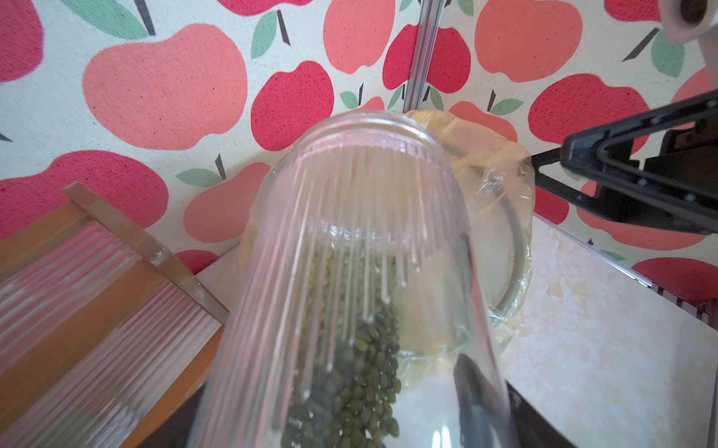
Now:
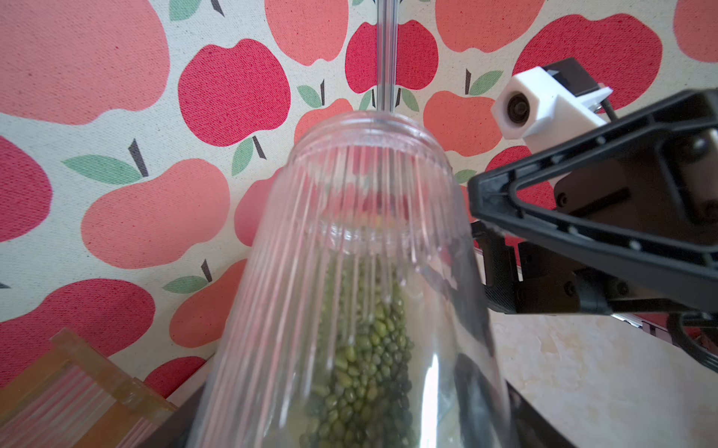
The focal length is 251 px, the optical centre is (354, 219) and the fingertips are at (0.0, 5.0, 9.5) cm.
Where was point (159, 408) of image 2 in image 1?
[184, 275]
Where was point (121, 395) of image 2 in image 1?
[146, 253]
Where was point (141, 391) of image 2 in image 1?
[166, 252]
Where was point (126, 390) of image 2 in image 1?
[151, 249]
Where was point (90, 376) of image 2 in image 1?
[112, 232]
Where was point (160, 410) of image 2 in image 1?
[185, 277]
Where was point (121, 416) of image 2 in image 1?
[147, 274]
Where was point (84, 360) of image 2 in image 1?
[105, 217]
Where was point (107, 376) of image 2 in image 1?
[131, 234]
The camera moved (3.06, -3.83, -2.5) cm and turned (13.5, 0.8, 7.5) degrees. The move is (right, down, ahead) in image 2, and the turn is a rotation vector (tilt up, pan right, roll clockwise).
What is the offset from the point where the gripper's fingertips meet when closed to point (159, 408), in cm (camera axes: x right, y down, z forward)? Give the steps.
Match in image 1: (184, 275)
Lens distortion: small, but non-square pixels can throw off triangulation
Depth by eye ≈ 17.8 cm
Right of the camera ≈ -13.9 cm
Down from the camera ≈ 12.6 cm
From the fingertips = (right, down, depth) - fingertips = (-13.9, 12.6, 17.8) - (0.0, 5.0, 9.5) = (-13.9, 7.6, 8.3) cm
Between the fingers? no
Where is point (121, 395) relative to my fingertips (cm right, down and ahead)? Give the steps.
Match in image 1: (146, 253)
Lens distortion: small, but non-square pixels can throw off triangulation
Depth by eye ≈ 16.5 cm
Right of the camera ≈ -15.4 cm
Down from the camera ≈ 10.9 cm
From the fingertips = (right, down, depth) - fingertips = (-15.4, 10.9, 16.5) - (0.0, 5.0, 9.5) = (-15.4, 5.9, 7.0) cm
Between the fingers? no
